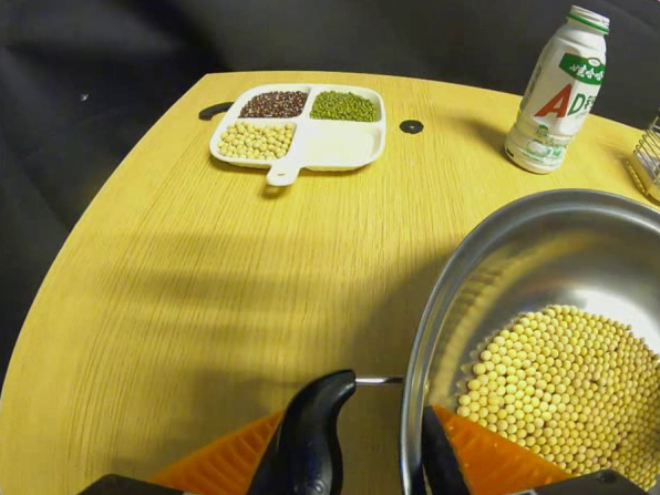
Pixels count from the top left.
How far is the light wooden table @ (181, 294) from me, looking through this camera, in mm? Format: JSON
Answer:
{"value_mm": 213}
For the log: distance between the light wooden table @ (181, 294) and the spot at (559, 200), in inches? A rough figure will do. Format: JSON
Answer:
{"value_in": 9}
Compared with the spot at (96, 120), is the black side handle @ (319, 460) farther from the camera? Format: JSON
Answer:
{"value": false}
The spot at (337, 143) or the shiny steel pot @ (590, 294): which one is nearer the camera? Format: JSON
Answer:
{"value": "shiny steel pot @ (590, 294)"}
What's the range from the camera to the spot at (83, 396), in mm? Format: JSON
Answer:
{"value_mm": 161}
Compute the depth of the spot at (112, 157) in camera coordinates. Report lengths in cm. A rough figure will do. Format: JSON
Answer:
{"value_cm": 56}
